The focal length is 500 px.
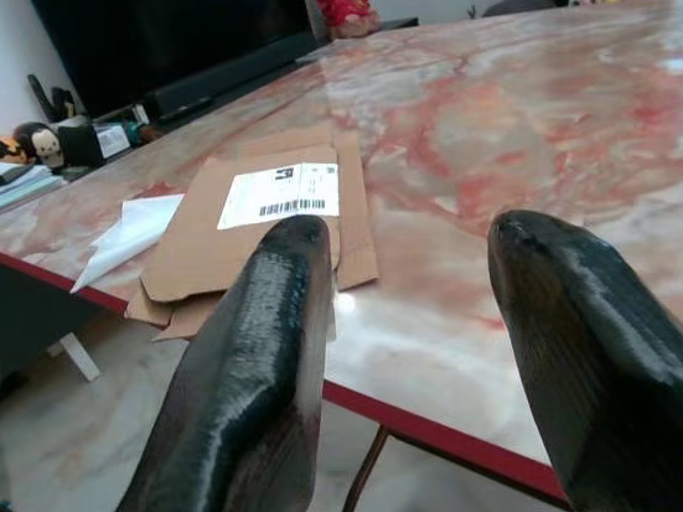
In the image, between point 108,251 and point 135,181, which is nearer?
point 108,251

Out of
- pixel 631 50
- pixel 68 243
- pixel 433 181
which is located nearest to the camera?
pixel 433 181

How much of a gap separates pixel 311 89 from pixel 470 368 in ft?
2.06

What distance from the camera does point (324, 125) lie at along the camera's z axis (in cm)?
59.3

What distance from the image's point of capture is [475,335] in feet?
0.80

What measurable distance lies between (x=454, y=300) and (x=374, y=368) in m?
0.06

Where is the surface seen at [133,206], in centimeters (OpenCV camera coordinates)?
(-20.1, -4.8, 48.8)

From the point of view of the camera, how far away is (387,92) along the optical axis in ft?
2.13

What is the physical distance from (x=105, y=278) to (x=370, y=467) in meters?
0.62

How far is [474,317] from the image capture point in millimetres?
253

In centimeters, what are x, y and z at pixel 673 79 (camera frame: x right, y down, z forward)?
(30.6, -16.2, 46.2)

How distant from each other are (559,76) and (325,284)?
1.809 ft

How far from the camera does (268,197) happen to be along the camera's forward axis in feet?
1.35

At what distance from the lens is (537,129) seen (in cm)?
43.7

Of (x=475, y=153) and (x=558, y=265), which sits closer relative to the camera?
(x=558, y=265)

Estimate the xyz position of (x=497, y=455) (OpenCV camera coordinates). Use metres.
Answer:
(0.059, 0.076, 0.190)

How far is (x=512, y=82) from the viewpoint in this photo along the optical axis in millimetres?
565

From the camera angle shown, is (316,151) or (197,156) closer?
(316,151)

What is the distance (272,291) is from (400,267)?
0.808 ft

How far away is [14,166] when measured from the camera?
3.867ft

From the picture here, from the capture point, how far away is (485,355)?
23.0cm

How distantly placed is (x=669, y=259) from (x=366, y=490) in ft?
2.77

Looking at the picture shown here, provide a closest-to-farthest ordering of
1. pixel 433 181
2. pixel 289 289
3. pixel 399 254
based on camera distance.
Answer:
pixel 289 289
pixel 399 254
pixel 433 181
